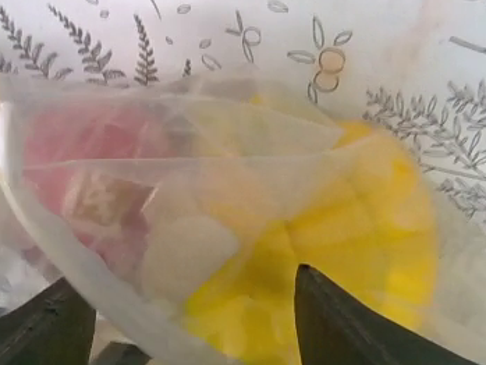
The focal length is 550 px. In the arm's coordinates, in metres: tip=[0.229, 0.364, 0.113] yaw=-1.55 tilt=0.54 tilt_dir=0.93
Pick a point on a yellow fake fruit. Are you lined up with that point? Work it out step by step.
Yellow fake fruit: at (364, 231)
Going straight down, the gripper lands at: (298, 145)
Error right in the picture ≈ 0.036 m
Error up in the picture ≈ -0.008 m
Picture right, in the arm's axes = (cos(yaw), sin(yaw)) = (cos(-1.55), sin(-1.55)) = (0.021, -1.000)
Picture up, in the arm's axes = (-sin(yaw), cos(yaw)) = (1.000, 0.021)
Move = error right × picture right + error up × picture up = 0.036 × (0.021, -1.000) + (-0.008) × (1.000, 0.021) = (-0.007, -0.036) m
New position = tip + move = (0.229, 0.364) + (-0.007, -0.036) = (0.222, 0.328) m
Length of the move = √((-0.007)² + (-0.036)²) = 0.037 m
Lined up (within 0.02 m)? 0.037 ≥ 0.02, so no
